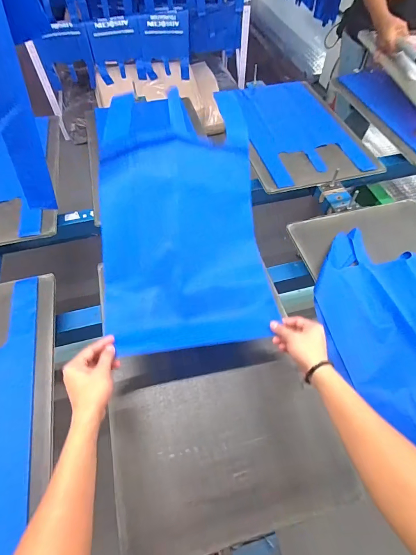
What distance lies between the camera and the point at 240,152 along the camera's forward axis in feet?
2.173

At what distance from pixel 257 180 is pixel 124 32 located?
1.853 m

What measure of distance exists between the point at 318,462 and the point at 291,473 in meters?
0.052

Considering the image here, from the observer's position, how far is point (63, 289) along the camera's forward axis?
0.959 m

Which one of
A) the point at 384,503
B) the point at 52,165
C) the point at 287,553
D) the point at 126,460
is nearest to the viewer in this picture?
the point at 384,503

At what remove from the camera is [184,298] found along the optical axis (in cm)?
60.8

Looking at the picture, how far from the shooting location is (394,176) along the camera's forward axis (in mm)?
1123

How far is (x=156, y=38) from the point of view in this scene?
2114 millimetres

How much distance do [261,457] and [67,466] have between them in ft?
1.067

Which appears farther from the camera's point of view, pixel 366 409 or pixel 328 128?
pixel 328 128

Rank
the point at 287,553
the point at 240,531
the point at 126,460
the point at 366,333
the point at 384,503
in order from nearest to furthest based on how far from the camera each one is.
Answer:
the point at 384,503 → the point at 240,531 → the point at 126,460 → the point at 366,333 → the point at 287,553

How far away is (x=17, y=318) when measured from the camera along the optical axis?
69.4cm

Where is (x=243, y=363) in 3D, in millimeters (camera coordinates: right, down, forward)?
(79, 191, 687)

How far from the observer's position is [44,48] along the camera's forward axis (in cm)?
200.2

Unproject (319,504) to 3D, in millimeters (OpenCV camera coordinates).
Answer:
(188, 381, 520)

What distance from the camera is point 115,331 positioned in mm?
580

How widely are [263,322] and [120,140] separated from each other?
0.471 m

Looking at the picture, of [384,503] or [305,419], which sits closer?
[384,503]

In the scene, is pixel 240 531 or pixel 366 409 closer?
pixel 366 409

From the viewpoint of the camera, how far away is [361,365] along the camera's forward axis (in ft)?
2.045

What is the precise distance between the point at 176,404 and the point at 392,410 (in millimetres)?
399

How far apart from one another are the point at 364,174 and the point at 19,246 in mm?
1050

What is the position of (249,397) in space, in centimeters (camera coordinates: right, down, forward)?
(8.0, 23.0, 59.2)
